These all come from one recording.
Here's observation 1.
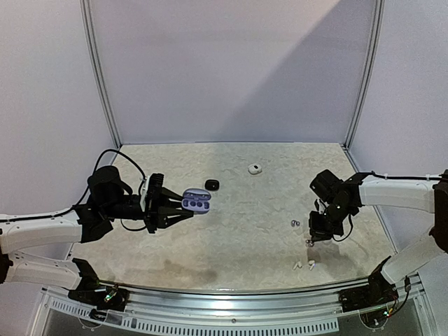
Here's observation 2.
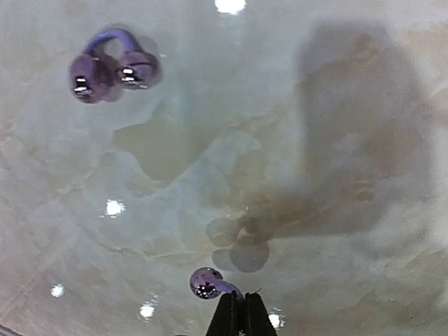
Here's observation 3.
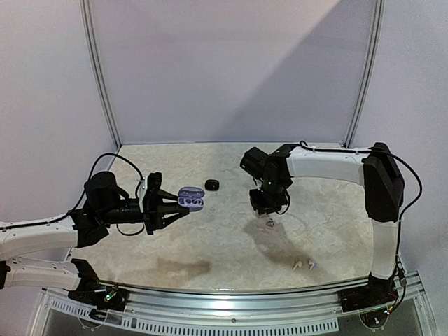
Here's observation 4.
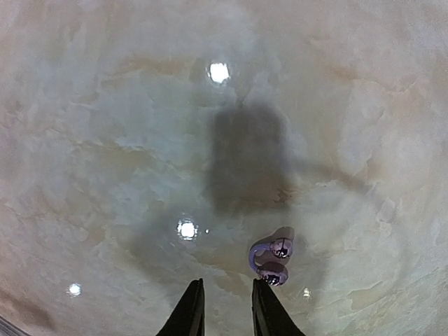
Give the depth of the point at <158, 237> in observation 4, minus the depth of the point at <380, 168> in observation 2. 1.7 in.
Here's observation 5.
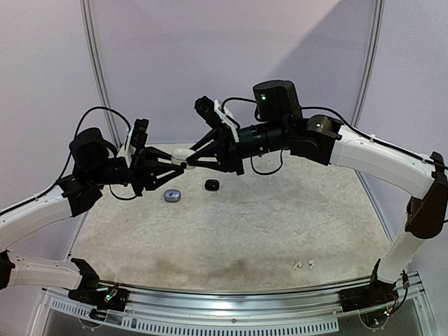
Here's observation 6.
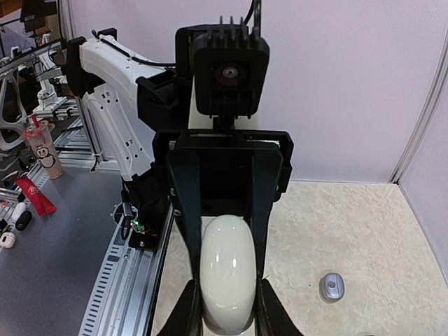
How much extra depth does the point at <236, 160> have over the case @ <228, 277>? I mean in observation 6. 3.0 in.
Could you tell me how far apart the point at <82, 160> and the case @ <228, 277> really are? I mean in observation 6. 32.0 in.
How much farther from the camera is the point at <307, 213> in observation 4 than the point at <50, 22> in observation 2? 1.3 in.
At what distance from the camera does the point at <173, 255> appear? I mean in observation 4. 5.5 in.
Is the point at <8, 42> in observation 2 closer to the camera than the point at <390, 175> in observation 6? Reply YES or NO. YES.
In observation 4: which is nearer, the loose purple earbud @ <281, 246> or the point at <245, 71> The point at <245, 71>.
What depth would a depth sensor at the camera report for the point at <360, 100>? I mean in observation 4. 4.5 in.
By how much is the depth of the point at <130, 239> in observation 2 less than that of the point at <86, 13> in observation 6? 12.1 in.
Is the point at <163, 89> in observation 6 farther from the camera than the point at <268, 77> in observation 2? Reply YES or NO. YES.
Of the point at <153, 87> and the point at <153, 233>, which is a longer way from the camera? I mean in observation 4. The point at <153, 233>.
